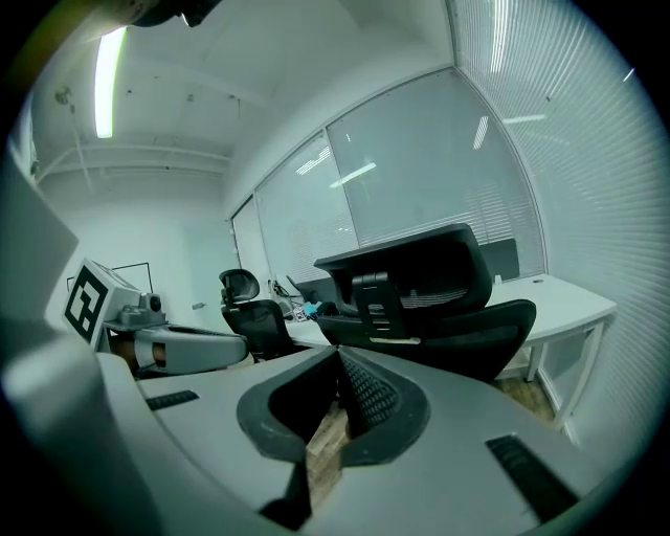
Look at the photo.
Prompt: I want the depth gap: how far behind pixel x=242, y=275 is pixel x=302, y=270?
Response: 80 cm

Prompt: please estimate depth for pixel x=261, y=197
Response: 187 cm

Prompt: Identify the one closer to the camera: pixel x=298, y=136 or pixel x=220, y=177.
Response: pixel x=298, y=136

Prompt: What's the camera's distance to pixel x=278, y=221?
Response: 171 cm

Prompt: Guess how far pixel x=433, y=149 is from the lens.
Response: 82 cm

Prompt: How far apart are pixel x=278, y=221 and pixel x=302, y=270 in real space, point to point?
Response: 64 cm

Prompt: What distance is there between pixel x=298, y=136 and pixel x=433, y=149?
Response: 136 cm

